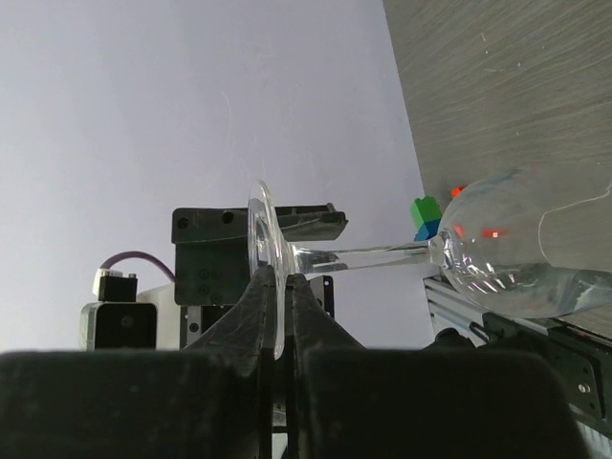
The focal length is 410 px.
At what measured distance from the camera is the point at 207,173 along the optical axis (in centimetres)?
75.3

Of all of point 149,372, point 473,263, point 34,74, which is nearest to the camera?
point 149,372

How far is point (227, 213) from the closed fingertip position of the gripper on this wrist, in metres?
0.109

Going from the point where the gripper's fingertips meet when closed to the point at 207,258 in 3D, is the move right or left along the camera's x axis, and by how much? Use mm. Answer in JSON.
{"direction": "left", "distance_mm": 54}

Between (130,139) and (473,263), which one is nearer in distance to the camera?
(473,263)

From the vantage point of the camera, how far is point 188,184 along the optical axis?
749 mm

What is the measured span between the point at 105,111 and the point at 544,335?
755 mm

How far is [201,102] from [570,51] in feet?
1.870

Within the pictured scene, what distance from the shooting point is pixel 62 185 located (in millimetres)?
714

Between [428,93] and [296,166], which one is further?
[296,166]

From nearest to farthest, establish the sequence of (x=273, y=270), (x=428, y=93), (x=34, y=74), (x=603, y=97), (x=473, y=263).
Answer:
(x=273, y=270), (x=473, y=263), (x=603, y=97), (x=428, y=93), (x=34, y=74)

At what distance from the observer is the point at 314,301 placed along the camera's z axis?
0.107 meters

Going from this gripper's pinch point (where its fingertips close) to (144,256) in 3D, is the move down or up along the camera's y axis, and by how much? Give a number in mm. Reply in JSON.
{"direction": "down", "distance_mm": 32}

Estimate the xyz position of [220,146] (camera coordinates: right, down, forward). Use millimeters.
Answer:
(-158, -152, 754)

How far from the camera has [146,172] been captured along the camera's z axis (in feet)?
2.413

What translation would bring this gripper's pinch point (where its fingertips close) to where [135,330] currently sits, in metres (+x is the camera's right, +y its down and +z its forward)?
(-0.101, 0.047, 0.111)

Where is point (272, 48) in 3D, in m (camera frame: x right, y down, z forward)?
(-0.064, -0.335, 0.761)

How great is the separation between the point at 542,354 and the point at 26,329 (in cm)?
81.6

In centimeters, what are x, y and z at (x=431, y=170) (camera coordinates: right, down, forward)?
(20.7, -9.7, 69.2)

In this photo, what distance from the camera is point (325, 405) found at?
33 millimetres

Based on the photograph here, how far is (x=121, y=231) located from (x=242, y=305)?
2.313 ft

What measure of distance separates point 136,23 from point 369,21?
0.426 meters

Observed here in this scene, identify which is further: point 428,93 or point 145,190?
point 145,190

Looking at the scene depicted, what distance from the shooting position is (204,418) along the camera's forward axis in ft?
0.107

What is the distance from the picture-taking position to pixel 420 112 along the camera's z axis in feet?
2.214

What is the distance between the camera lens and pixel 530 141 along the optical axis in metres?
0.449

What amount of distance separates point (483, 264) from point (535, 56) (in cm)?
33.9
